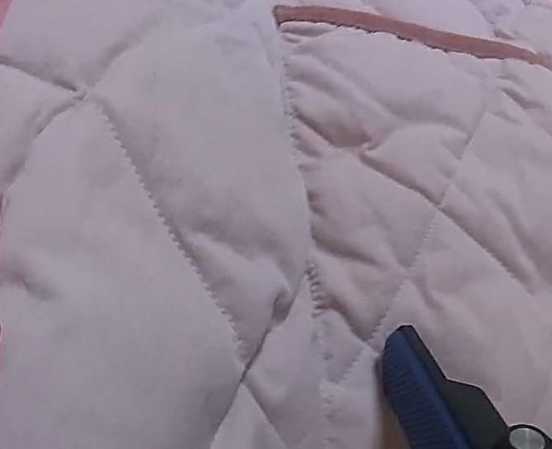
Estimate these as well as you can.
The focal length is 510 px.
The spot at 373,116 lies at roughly 150 mm from the camera.
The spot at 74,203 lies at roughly 94 mm from the camera.
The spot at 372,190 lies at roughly 139 mm from the camera.
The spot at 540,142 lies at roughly 165 mm from the camera.
